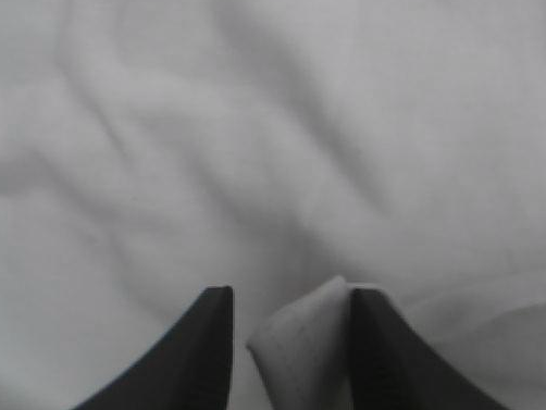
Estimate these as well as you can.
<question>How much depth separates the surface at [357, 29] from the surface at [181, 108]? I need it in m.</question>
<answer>about 0.025 m</answer>
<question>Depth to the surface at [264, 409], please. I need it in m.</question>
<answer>about 0.169 m</answer>
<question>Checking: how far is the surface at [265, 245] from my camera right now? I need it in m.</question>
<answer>about 0.154 m</answer>
